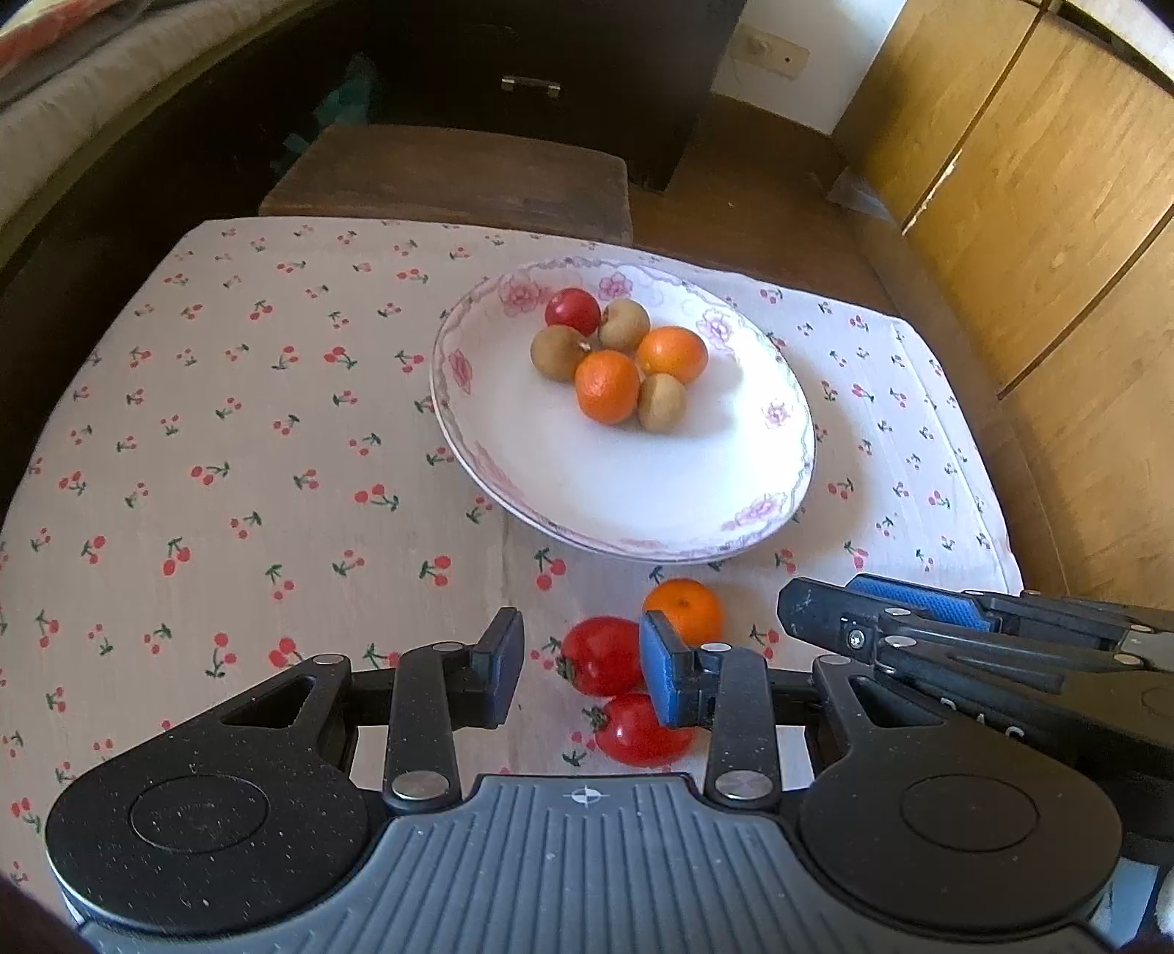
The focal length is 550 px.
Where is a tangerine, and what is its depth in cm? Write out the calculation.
Pixel: (670, 349)
Endpoints: (639, 345), (707, 361)
Apparent size = √((707 − 639)² + (361 − 345)²) = 70 px
True size ≈ 3.6 cm
Depth = focal length × true size / apparent size = 550 × 3.6 / 70 = 28.3 cm
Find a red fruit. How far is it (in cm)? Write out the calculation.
Pixel: (601, 650)
Endpoints: (600, 616), (600, 695)
Apparent size = 695 − 616 = 79 px
True size ≈ 2.9 cm
Depth = focal length × true size / apparent size = 550 × 2.9 / 79 = 20.2 cm
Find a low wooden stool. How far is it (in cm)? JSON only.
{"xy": [422, 173], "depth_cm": 35.9}
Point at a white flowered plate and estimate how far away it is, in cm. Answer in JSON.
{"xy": [711, 488], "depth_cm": 26.0}
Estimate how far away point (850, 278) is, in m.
0.934
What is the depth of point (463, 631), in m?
0.206
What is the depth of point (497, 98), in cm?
70.8
